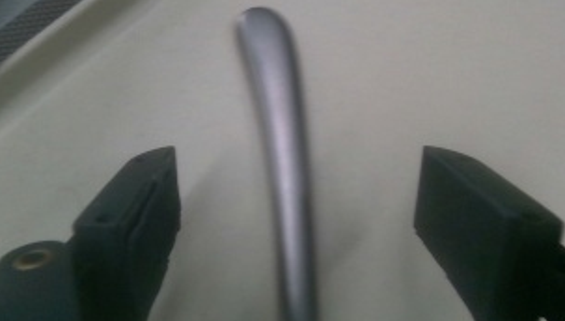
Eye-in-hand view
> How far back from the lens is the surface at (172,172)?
0.089m
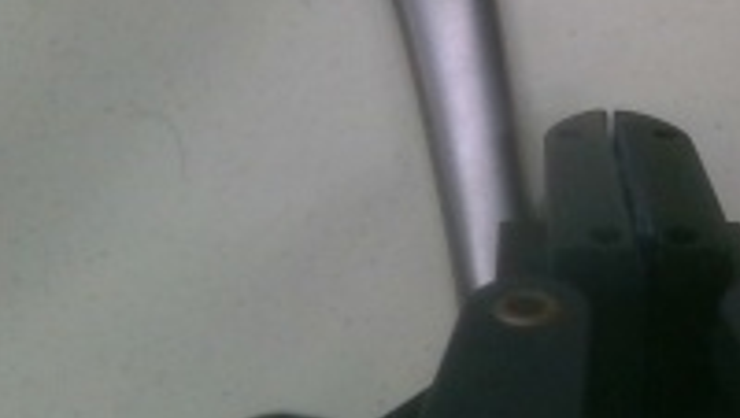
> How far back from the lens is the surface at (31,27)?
0.119m
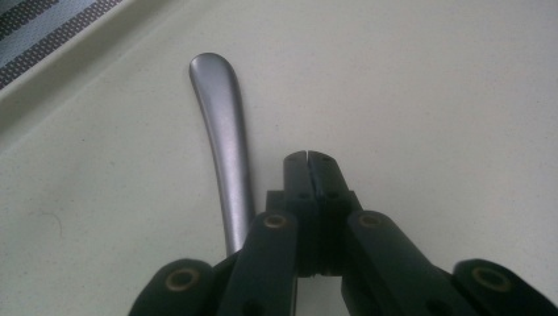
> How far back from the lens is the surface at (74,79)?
0.112m
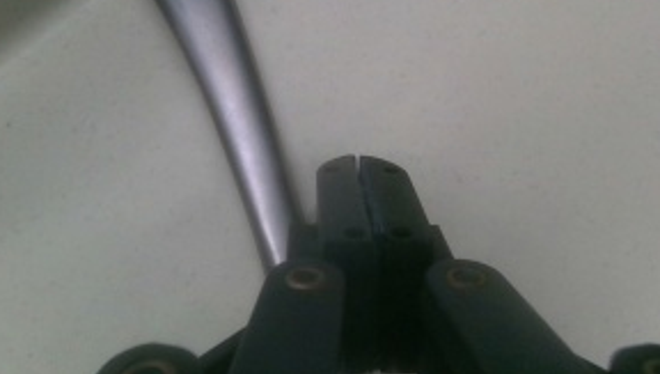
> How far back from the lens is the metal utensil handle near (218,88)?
0.113m
